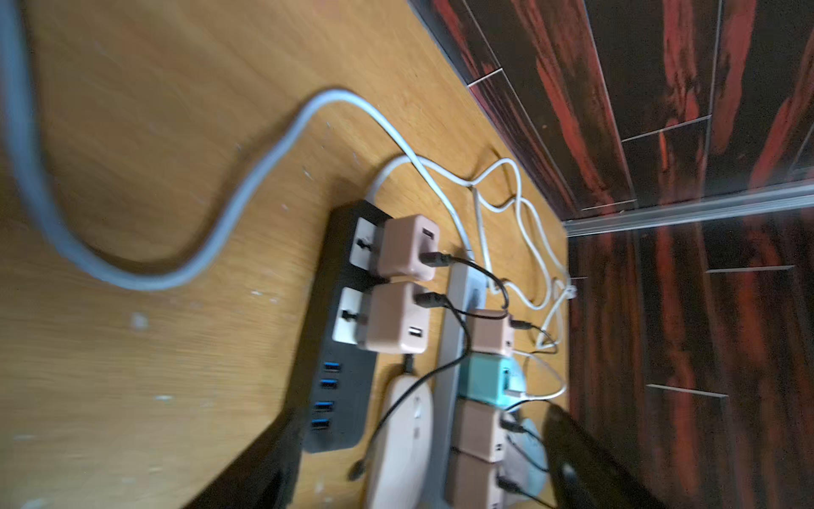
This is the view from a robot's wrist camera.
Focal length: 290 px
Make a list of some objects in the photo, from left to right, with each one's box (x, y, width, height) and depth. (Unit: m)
black power strip: [286, 200, 104, 253], 0.183 m
white computer mouse: [365, 375, 68, 134], 0.232 m
white power strip: [421, 264, 66, 245], 0.317 m
teal USB charger: [459, 352, 67, 56], 0.264 m
black USB cable: [496, 475, 61, 34], 0.240 m

